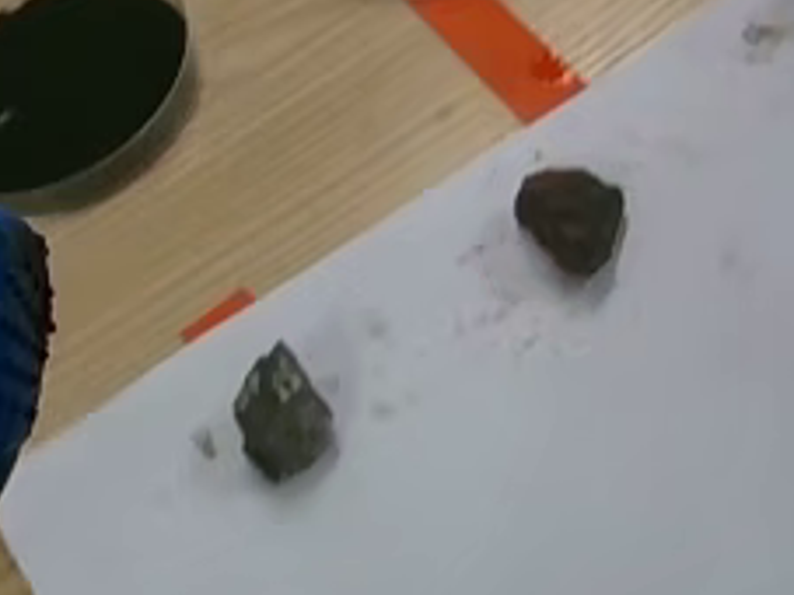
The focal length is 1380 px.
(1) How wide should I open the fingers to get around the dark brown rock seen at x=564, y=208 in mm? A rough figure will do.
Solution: Around 26 millimeters
